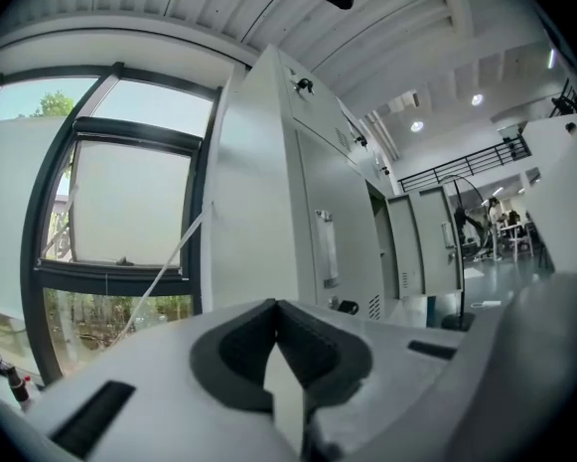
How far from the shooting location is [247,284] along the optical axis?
24.6cm

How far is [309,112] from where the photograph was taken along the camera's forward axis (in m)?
0.278

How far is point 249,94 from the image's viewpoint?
336mm

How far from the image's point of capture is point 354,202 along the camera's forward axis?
0.309m

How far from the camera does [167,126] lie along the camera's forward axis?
650 millimetres

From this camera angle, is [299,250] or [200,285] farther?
[200,285]

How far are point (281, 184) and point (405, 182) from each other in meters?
6.804

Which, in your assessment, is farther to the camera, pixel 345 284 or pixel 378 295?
pixel 378 295

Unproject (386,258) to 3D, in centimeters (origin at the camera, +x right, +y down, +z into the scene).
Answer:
(41.3, 11.9, 57.1)

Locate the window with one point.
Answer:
(131,221)

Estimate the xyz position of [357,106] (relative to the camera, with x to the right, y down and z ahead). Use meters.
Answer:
(0.764, -1.326, 1.258)

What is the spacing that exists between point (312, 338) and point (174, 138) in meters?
1.074

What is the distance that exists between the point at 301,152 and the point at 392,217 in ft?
1.779

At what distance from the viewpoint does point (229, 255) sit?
0.322m

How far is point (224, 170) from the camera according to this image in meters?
0.421

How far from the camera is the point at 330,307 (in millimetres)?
188

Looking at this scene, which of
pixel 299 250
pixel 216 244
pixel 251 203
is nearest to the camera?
pixel 299 250

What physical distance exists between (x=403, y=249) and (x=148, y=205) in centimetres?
122.1
